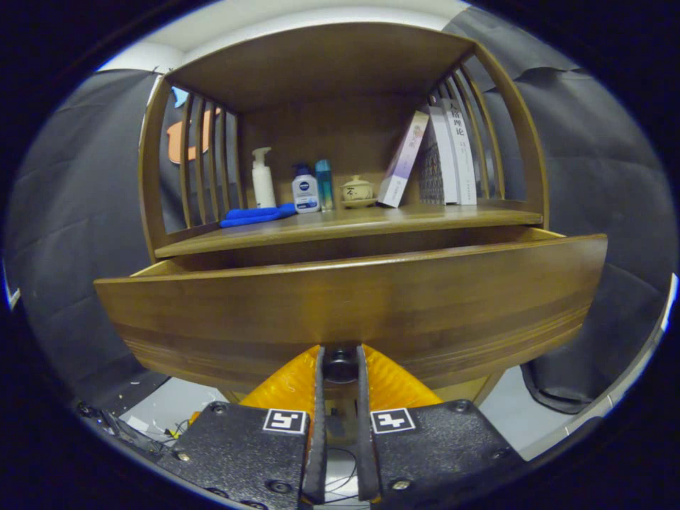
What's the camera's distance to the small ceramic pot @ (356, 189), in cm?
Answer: Estimated at 46.7 centimetres.
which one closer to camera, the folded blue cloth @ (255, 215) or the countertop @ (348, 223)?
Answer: The nearer one is the countertop.
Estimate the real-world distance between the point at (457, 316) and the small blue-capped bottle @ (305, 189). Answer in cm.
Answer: Looks like 46.4 centimetres.
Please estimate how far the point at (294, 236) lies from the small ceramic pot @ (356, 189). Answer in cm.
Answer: It's about 28.5 centimetres.
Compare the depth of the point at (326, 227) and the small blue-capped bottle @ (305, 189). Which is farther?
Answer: The small blue-capped bottle @ (305, 189) is the more distant one.
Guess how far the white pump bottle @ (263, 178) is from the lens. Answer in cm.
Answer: 47.4 centimetres, roughly.
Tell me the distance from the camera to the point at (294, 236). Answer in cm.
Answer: It's about 23.1 centimetres away.
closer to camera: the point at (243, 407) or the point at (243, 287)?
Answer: The point at (243, 407) is closer.
